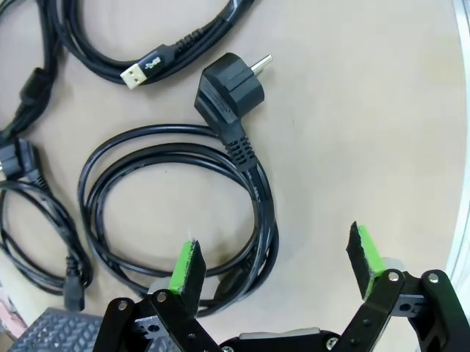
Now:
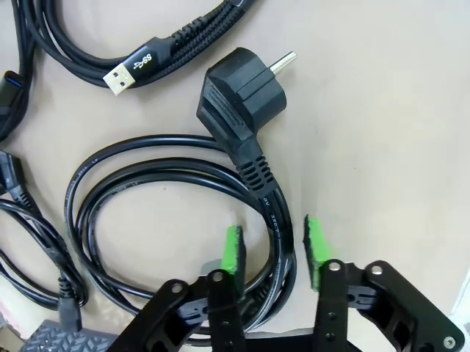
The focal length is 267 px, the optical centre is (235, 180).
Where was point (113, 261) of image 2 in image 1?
[118, 239]
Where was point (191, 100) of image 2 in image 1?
[190, 95]
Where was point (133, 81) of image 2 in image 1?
[145, 78]
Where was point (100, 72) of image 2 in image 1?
[116, 71]
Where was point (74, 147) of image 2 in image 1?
[89, 136]
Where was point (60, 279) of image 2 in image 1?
[68, 258]
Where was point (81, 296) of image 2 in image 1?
[86, 277]
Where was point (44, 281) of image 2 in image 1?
[50, 265]
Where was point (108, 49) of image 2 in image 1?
[122, 53]
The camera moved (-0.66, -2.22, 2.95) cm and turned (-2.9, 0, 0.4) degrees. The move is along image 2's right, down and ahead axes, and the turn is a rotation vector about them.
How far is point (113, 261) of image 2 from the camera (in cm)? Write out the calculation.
In image 1: (118, 239)
Lens distortion: too large to triangulate
Depth ≈ 19.2 cm
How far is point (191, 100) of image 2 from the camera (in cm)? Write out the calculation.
In image 1: (190, 95)
Lens distortion: small
Without the rotation = (190, 95) rotated by (2.9, 0, -0.4) degrees = (189, 80)
Disparity in y = 80 - 100 = -20 px
Pixels from centre = 80 - 180 = -100 px
Depth = (focal length * move down - pixels from centre * move ahead) / disparity = (267 * (-2.22) - (-100) * 2.95) / (-20) = (-592.74 - (-295)) / (-20) = -297.74 / (-20) = 14.9 cm
